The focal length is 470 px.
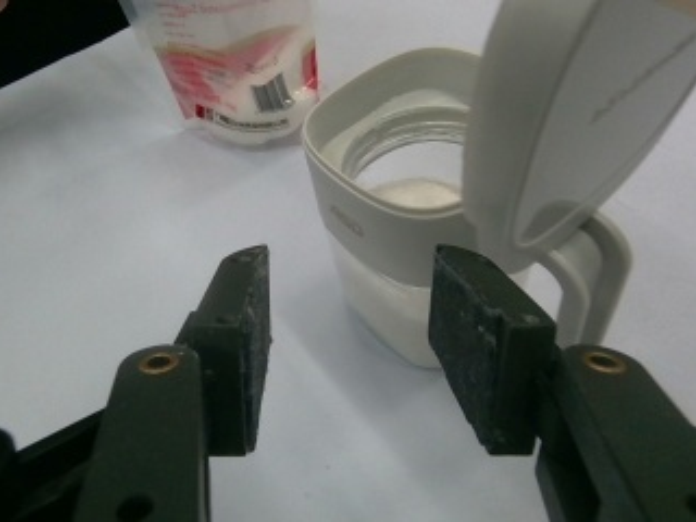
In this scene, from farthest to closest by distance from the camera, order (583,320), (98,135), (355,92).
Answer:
1. (98,135)
2. (355,92)
3. (583,320)

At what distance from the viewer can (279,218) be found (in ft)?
0.909

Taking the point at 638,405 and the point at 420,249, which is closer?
the point at 638,405

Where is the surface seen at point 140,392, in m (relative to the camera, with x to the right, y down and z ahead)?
(-0.029, 0.018, 0.063)

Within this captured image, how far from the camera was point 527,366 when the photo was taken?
0.252 ft

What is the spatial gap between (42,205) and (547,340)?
0.354 m

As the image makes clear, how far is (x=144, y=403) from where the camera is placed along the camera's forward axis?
0.061 m

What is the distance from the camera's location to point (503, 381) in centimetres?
7.8

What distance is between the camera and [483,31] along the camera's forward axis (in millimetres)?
362

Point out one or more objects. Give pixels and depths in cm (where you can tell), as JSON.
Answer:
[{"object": "jar", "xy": [403, 294]}, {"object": "handle", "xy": [594, 279], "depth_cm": 14.1}]

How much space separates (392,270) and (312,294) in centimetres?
9.0

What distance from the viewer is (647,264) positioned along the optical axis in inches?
8.81

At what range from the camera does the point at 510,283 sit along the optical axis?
88mm

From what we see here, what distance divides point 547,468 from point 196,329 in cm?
5.7

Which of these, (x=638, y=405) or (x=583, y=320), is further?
(x=583, y=320)

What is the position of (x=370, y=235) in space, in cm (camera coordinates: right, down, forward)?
(0.7, -0.8, 15.2)

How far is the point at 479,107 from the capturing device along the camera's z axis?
81 mm

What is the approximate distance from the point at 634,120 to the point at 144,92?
1.276ft
